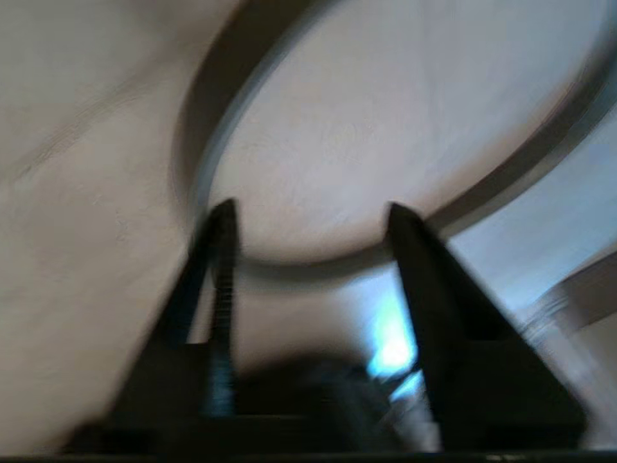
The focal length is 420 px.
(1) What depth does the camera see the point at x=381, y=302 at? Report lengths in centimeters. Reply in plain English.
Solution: Around 48.4 cm.
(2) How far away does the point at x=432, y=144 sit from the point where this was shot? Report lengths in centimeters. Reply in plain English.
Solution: Its depth is about 24.0 cm.
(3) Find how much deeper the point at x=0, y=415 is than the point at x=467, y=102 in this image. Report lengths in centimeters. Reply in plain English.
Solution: It's 10.4 cm farther away.
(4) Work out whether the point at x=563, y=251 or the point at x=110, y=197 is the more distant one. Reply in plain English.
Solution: The point at x=563, y=251 is more distant.
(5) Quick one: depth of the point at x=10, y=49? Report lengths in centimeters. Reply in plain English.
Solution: Depth: 10.9 cm.
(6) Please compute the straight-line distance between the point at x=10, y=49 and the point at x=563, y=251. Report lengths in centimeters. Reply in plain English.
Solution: Around 75.3 cm, point to point.
